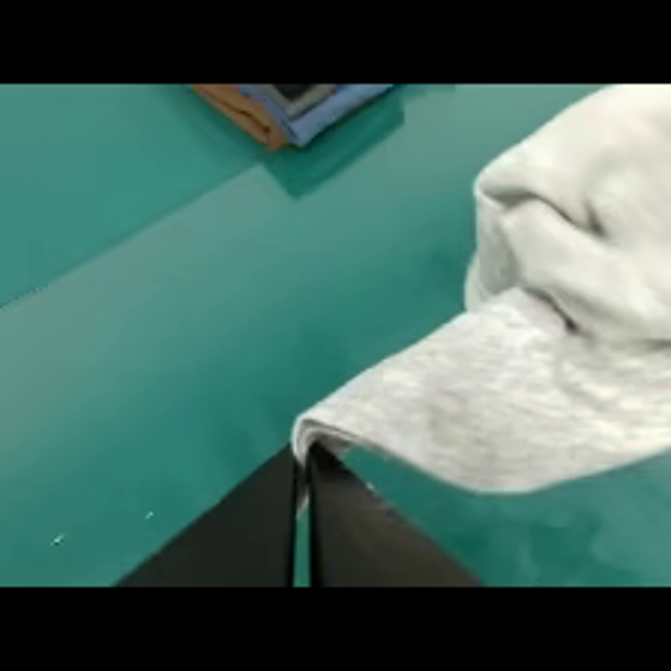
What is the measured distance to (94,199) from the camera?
30.19 inches

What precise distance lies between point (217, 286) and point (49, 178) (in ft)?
0.795

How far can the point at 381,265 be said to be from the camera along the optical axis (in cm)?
70.2

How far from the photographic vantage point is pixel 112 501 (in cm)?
60.6

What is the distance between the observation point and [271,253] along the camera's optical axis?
720 millimetres

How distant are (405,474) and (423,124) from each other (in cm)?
40.1

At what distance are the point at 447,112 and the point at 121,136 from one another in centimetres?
36.5

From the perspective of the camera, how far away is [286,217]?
741mm

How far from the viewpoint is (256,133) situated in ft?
2.536

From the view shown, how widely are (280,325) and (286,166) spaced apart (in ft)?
0.642

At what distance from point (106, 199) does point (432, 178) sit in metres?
0.346

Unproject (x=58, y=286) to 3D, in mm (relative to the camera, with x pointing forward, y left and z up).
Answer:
(713, 252, 61)

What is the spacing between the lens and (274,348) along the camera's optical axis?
66.8 cm

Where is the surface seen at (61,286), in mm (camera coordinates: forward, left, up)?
(713, 249, 61)

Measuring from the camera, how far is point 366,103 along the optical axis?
2.656 feet

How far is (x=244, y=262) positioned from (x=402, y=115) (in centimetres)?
25.3

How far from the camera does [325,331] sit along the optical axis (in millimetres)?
672

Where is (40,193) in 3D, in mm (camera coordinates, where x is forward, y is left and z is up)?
(774, 293, 166)
